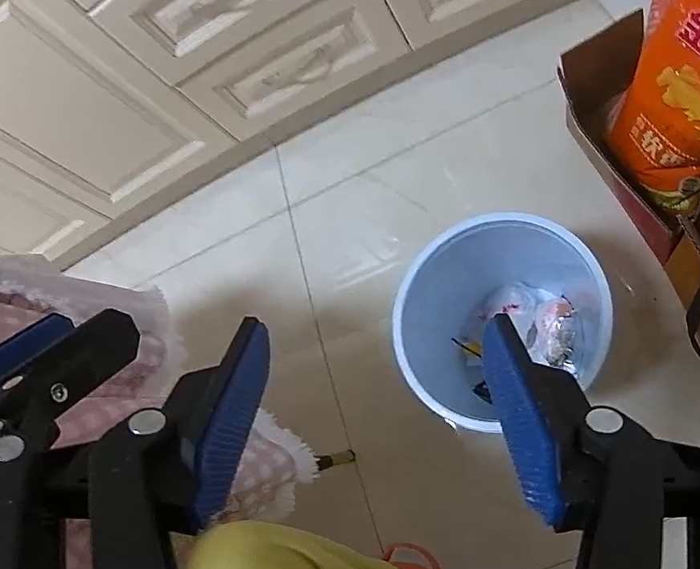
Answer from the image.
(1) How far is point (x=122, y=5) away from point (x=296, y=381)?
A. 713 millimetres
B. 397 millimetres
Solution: A
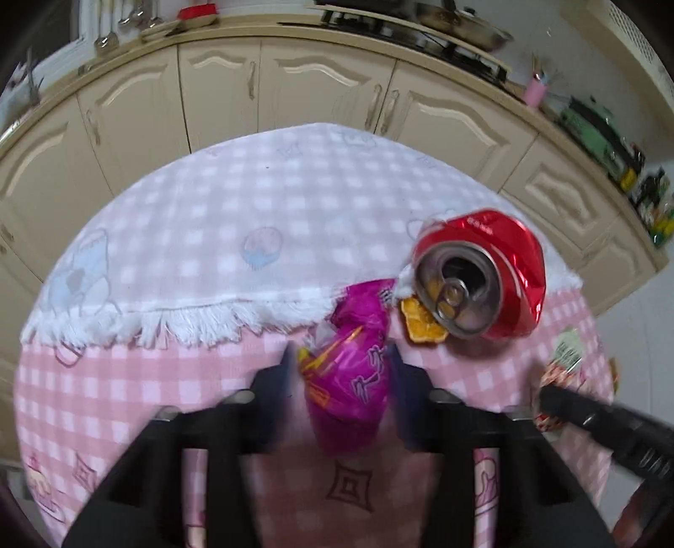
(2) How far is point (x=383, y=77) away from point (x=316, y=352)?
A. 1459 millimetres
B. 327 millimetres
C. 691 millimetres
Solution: C
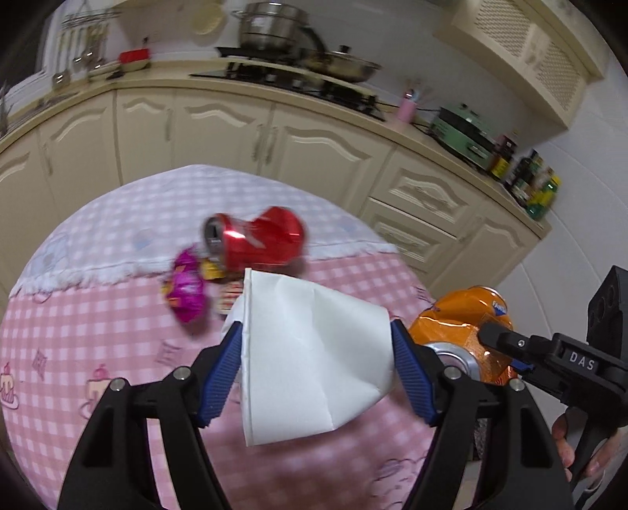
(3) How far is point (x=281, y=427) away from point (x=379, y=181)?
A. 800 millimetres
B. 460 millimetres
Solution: A
